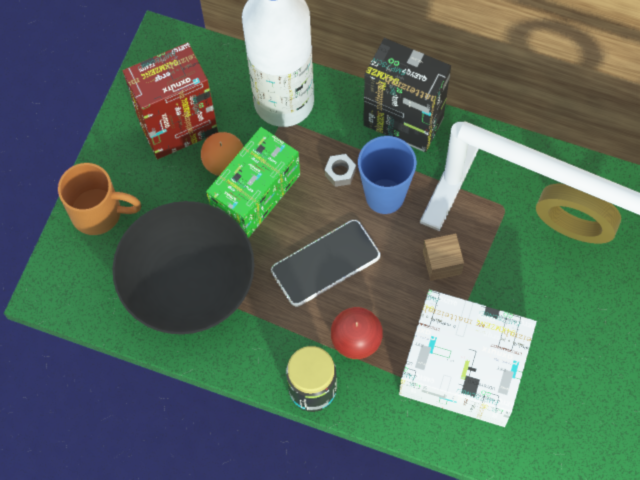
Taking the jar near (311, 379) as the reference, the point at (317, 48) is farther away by 2.0 ft.
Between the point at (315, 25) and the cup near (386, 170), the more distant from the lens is the point at (315, 25).
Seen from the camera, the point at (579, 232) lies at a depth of 6.0 ft.
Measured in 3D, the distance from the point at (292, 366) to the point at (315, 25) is 2.5 ft.
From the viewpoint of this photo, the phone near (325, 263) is 6.1 ft away.
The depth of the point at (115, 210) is 6.2 ft.
